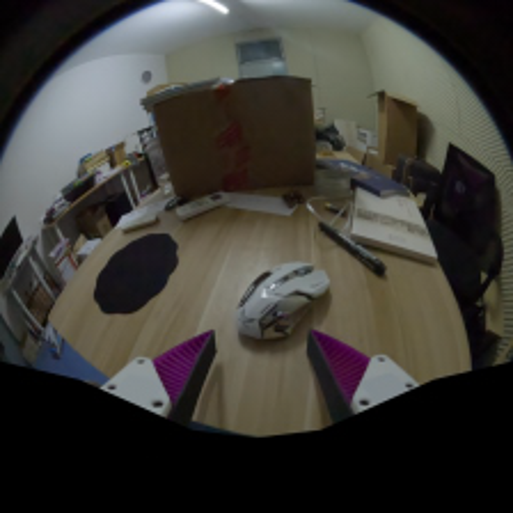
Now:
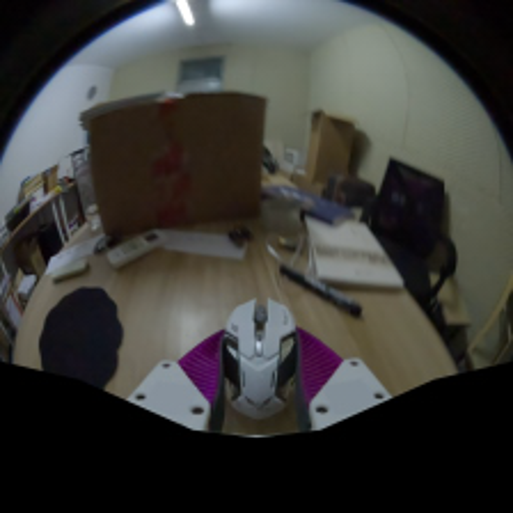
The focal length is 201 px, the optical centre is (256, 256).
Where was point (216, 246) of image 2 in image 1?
[270, 205]
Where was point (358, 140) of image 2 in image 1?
[422, 124]
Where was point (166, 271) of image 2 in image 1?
[223, 222]
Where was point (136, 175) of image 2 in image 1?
[202, 147]
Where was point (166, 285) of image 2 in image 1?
[221, 232]
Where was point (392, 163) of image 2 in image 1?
[452, 150]
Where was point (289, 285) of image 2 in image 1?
[324, 239]
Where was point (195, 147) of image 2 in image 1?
[252, 123]
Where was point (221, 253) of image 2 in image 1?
[272, 211]
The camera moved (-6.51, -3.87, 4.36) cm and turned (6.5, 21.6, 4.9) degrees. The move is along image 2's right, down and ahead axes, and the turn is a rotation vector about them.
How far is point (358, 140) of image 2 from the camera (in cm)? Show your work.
In image 1: (422, 124)
Lens distortion: too large to triangulate
Depth ≈ 174.6 cm
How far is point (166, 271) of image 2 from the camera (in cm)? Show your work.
In image 1: (223, 222)
Lens distortion: too large to triangulate
Depth ≈ 31.7 cm
